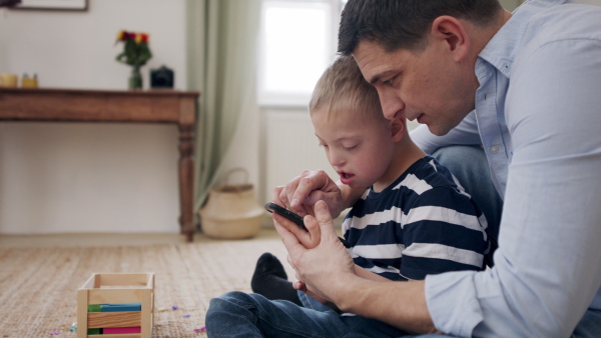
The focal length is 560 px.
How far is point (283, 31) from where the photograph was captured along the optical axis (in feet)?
12.0

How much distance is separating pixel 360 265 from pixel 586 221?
479 millimetres

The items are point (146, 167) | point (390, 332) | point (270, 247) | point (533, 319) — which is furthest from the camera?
point (146, 167)

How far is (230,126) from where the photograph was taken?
3.39 meters

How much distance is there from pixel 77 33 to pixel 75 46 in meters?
0.08

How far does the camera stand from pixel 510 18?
3.01 ft

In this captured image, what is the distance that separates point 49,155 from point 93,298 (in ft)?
7.75

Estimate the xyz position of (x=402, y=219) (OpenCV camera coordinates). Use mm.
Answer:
(190, 94, 1051)

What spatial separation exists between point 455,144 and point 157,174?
94.5 inches

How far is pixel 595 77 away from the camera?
744 mm

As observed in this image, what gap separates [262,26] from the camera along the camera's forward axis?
356cm

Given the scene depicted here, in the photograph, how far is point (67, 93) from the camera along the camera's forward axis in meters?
2.79

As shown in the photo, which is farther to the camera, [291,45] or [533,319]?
[291,45]

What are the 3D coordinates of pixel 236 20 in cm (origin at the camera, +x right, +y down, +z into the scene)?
(-38, -88, 335)

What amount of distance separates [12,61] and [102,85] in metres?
0.53

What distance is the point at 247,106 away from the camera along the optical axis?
11.6ft

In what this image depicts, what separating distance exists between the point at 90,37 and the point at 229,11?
832mm

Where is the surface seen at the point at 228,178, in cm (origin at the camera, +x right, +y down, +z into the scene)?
(-45, 6, 354)

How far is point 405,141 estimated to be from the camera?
3.81ft

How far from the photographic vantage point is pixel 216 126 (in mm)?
3408

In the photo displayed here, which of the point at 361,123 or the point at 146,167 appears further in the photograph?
the point at 146,167

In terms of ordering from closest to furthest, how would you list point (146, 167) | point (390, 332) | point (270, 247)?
point (390, 332) → point (270, 247) → point (146, 167)

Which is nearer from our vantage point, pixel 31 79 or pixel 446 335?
pixel 446 335
